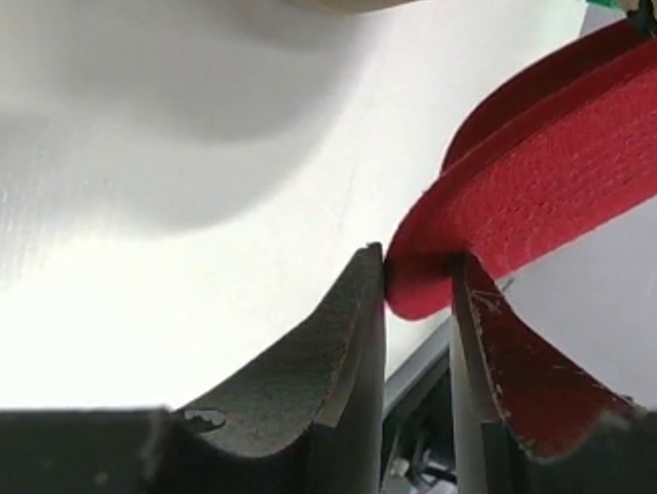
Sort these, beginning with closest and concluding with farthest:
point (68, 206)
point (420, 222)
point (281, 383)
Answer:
point (281, 383)
point (420, 222)
point (68, 206)

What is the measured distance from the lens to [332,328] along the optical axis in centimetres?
10.4

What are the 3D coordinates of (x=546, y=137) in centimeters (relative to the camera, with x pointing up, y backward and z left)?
(1.7, -11.9, -3.3)

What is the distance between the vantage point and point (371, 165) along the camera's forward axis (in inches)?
12.25

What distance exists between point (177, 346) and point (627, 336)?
69.0cm

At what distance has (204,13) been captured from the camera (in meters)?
0.177

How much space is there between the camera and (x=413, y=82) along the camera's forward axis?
322 millimetres

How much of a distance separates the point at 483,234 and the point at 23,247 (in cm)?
8.5

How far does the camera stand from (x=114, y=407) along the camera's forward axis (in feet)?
0.670

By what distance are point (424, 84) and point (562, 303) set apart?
0.554 metres

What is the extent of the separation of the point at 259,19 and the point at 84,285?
76 millimetres

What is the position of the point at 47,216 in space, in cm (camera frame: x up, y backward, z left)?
(0.6, -15.7, 5.2)

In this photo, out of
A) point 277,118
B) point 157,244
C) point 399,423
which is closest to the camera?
point 157,244

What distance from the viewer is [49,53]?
0.142 m

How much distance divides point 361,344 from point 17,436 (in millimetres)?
67

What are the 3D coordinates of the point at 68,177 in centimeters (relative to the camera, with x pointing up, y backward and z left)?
(1.3, -15.8, 4.9)

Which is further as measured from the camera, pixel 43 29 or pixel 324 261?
pixel 324 261

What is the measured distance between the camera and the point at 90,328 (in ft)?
0.602

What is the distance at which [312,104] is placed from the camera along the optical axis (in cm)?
24.2

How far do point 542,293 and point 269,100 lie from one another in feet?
2.217

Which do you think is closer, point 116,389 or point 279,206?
point 116,389

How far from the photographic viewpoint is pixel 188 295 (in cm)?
21.8

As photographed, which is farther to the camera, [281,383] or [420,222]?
[420,222]
